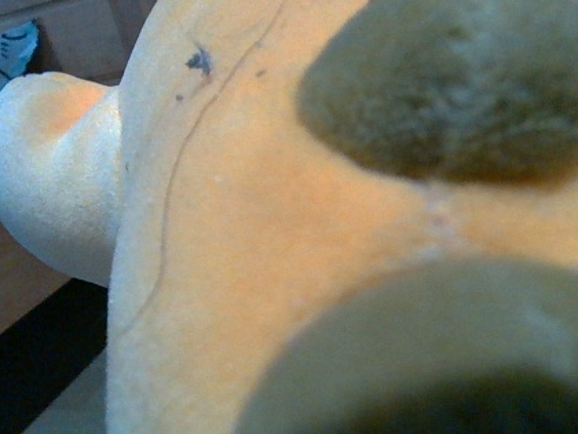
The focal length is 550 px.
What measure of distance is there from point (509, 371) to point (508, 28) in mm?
51

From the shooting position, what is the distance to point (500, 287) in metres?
0.077

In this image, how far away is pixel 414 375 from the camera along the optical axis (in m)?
0.073

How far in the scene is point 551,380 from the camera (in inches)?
2.75

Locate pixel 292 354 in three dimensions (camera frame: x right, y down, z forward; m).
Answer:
(0.001, 0.020, 0.080)

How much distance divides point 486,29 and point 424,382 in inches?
2.08

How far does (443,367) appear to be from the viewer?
73mm

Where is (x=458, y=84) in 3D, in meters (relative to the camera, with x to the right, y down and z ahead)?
(0.025, -0.019, 0.081)

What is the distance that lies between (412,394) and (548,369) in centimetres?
1.9

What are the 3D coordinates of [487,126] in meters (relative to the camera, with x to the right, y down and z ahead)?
(0.029, -0.013, 0.080)

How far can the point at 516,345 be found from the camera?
0.238 feet

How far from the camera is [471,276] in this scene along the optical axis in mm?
79

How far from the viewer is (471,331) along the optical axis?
0.246 ft

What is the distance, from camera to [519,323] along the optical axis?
0.242 feet

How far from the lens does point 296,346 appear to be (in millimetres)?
80

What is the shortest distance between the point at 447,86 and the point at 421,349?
0.038 m
